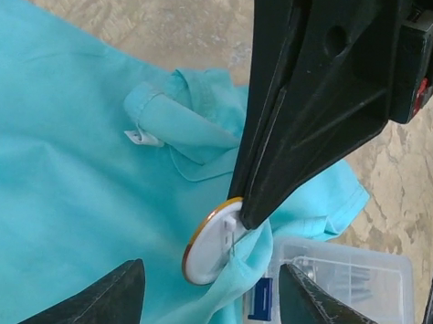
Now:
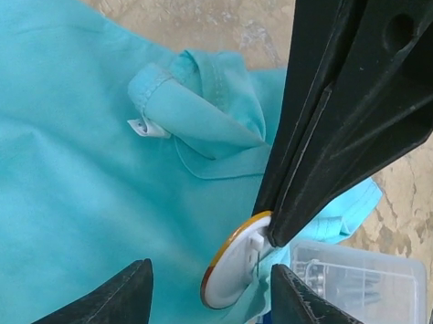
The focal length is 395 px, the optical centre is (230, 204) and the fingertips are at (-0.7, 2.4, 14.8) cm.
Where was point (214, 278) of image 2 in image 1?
[193, 256]
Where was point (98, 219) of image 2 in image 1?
[100, 219]
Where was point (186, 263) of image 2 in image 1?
[177, 255]
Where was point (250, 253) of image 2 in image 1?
[226, 234]
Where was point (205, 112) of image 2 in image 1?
[192, 121]
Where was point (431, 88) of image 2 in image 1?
[378, 86]
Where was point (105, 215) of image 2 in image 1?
[107, 216]
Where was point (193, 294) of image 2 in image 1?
[180, 276]
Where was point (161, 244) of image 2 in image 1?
[156, 238]
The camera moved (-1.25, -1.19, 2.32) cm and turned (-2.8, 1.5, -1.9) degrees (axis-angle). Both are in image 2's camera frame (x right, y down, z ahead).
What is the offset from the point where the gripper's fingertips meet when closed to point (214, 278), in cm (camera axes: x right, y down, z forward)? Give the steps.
Same point in image 1: (193, 256)
Lens distortion: small
Without the rotation = (193, 256) rotated by (2.8, -1.5, 1.9) degrees = (181, 235)
Disparity in y = 235 - 278 = -43 px
Pixels from centre = 235 - 204 = 31 px
Depth = (focal length · move down - pixels from centre · move ahead) / disparity = (395 · (-1.19) - 31 · 2.32) / (-43) = (-470.05 - 71.92) / (-43) = -541.97 / (-43) = 12.6 cm
Right of the camera = (x - centre x) · depth / focal length = (214 - 230) · 12.6 / 395 = -0.5 cm
Down from the camera = (y - centre y) · depth / focal length = (278 - 204) · 12.6 / 395 = 2.4 cm
Offset = (right, down, depth) - fingertips = (-0.5, 2.4, 12.6) - (-0.7, 2.4, 14.8) = (0.2, 0.0, -2.2) cm
Between the fingers? maybe
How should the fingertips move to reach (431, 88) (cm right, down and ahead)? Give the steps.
Same point in image 1: (378, 86)
Lens distortion: small
Without the rotation = (378, 86) rotated by (2.8, -1.5, 1.9) degrees = (373, 71)
Disparity in x = 373 - 431 = -58 px
Pixels from centre = 373 - 230 = 143 px
Depth = (focal length · move right - pixels from centre · move ahead) / disparity = (395 · (-1.25) - 143 · 2.32) / (-58) = (-493.75 - 331.76) / (-58) = -825.51 / (-58) = 14.2 cm
Right of the camera = (x - centre x) · depth / focal length = (431 - 230) · 14.2 / 395 = 7.2 cm
Down from the camera = (y - centre y) · depth / focal length = (88 - 204) · 14.2 / 395 = -4.2 cm
Offset = (right, down, depth) - fingertips = (7.2, -4.2, 14.2) - (-0.7, 2.4, 14.8) = (7.9, -6.6, -0.6) cm
Between the fingers? no
